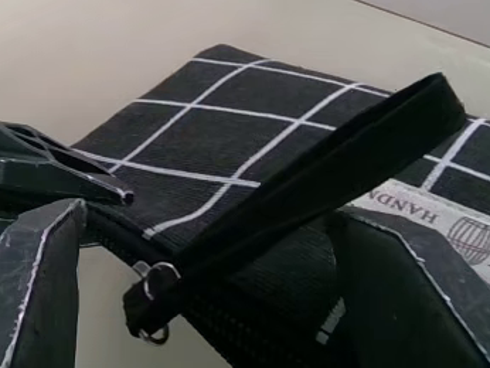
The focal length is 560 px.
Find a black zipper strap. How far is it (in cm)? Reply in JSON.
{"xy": [404, 126], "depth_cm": 8.4}
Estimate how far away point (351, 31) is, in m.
0.222
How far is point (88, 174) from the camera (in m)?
0.137
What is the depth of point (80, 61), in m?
0.275
